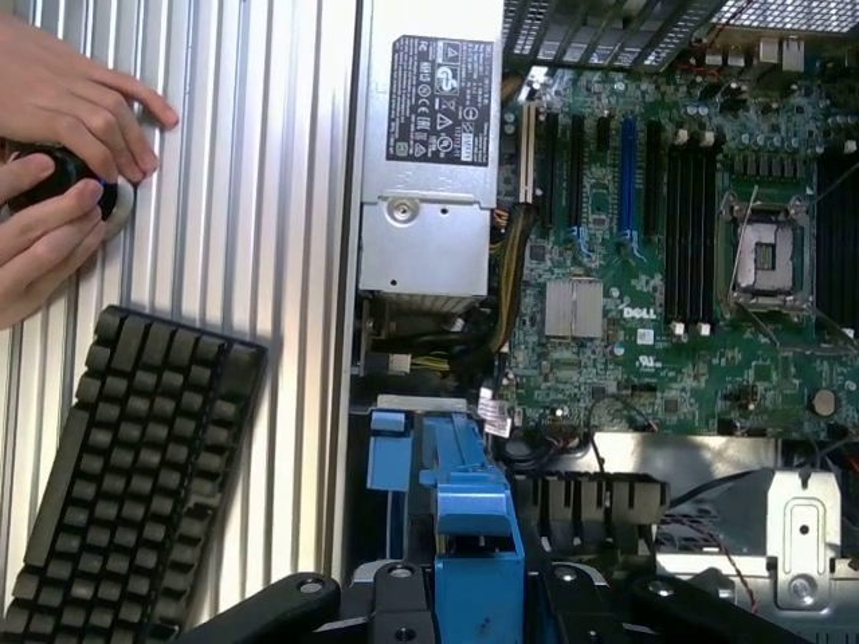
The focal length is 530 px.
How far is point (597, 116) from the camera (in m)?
0.411
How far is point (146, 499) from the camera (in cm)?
37.4
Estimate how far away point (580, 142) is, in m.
0.402
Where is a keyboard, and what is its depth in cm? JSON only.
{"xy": [126, 497], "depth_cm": 37.6}
